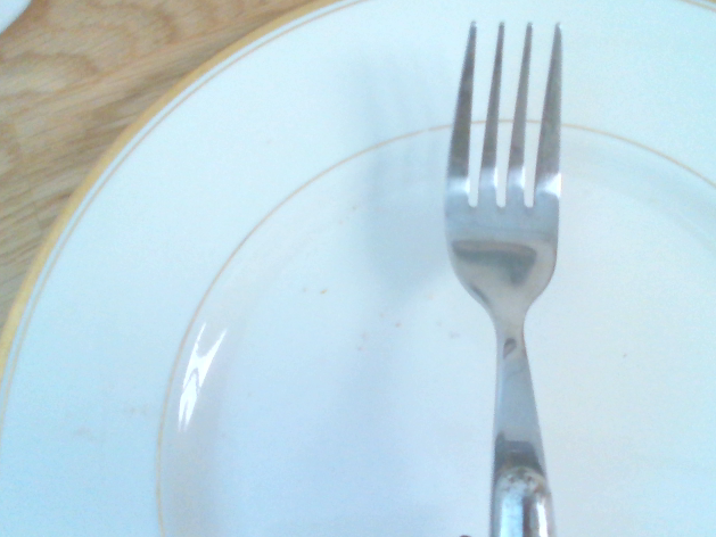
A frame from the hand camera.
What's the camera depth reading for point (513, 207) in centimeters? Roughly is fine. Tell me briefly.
The camera is 17 cm from point (513, 207).
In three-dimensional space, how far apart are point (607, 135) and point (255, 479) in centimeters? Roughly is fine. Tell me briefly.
Just about 13 cm.
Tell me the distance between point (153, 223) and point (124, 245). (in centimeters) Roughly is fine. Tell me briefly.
Straight line: 1 cm.
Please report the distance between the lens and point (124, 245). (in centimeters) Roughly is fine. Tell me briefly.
That's 18 cm.
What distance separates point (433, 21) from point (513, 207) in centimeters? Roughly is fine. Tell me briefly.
Straight line: 6 cm.
